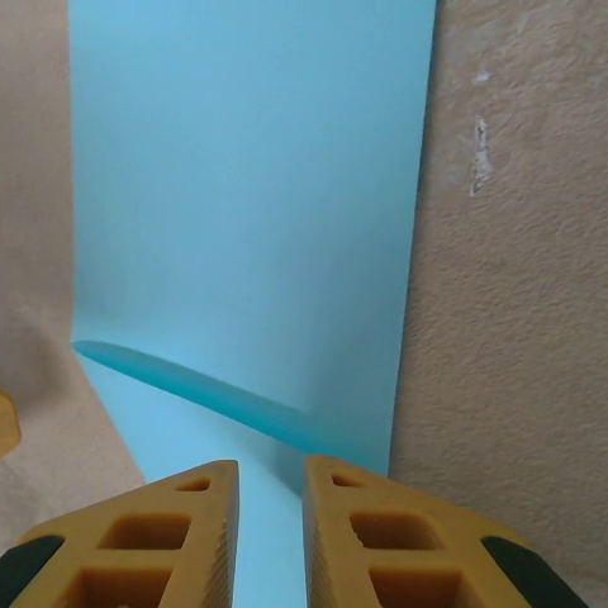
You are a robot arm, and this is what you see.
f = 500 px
Robot, is the light-blue paper sheet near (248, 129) under 12 centimetres from your finger tips? (yes/no)
=> Yes
